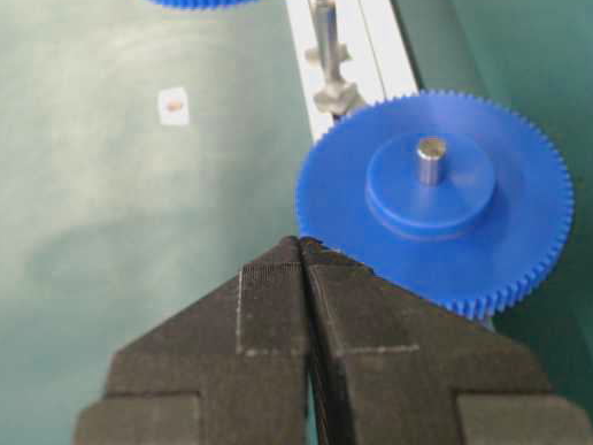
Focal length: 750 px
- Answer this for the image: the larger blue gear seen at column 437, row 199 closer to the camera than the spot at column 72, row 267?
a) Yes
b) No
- a
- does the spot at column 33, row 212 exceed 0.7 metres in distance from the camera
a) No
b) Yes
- a
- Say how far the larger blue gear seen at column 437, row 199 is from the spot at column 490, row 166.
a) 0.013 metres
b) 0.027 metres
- b
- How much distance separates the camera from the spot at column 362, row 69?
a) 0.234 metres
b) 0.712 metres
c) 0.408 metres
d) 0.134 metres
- c
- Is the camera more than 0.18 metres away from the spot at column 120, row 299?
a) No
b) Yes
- b
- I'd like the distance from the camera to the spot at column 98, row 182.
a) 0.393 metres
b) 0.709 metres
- a
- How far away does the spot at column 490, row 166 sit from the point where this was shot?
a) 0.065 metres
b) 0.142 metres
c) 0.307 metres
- c
